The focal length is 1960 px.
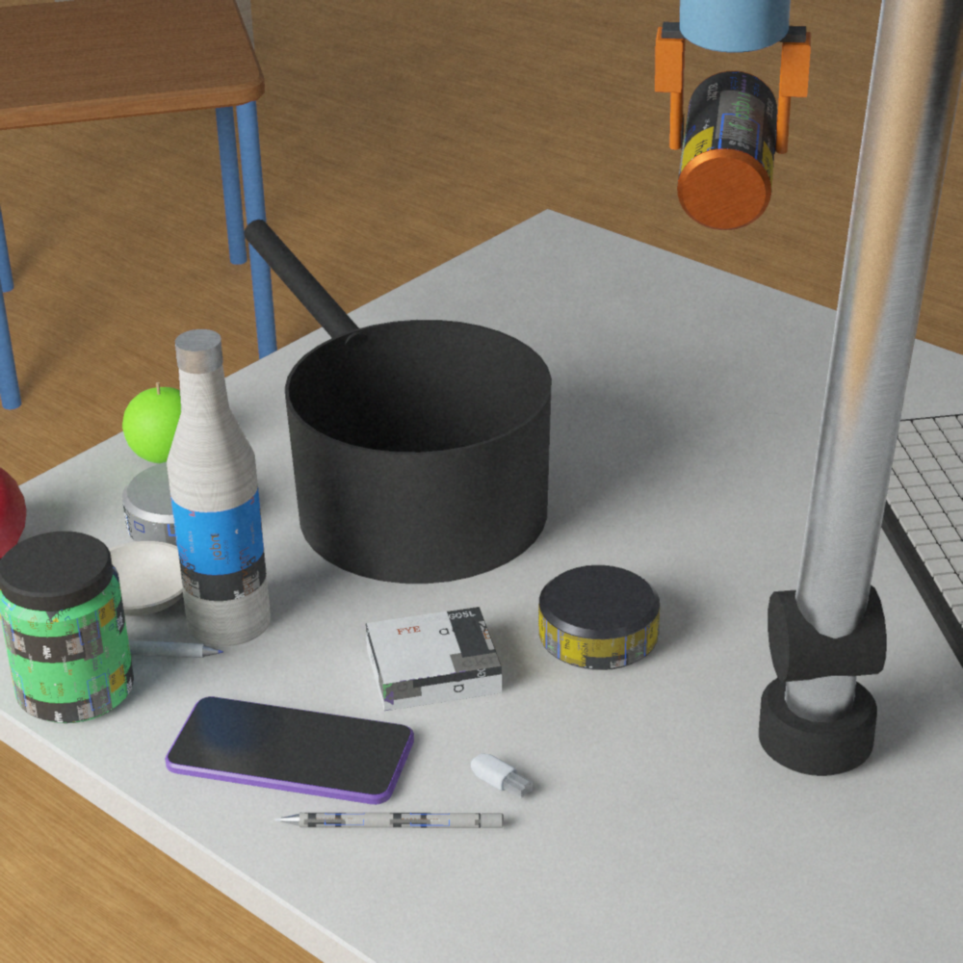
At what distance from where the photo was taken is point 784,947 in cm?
114.1

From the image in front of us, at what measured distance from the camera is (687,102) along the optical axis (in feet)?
12.41

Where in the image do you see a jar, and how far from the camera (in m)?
(65, 627), 1.271 m

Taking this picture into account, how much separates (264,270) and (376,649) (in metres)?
1.57

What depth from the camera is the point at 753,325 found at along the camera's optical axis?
1.77m

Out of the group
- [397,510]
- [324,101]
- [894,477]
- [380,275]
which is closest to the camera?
[397,510]

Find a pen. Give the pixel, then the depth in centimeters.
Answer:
(171, 649), 137.5 centimeters

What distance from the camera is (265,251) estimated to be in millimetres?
1614

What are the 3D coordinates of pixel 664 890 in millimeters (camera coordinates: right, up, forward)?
(111, -246, 1181)

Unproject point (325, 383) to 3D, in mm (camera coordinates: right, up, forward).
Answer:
(-122, 77, 1535)

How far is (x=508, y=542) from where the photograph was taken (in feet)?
4.78

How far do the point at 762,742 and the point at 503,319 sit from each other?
2.037 ft

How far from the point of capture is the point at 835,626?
1.21 metres

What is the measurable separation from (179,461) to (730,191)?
0.43 meters

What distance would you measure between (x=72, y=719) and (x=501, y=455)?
1.154ft

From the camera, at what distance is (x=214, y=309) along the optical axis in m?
3.11

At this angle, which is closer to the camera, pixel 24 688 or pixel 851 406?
pixel 851 406

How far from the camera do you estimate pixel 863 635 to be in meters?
1.22

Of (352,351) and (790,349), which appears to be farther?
(790,349)
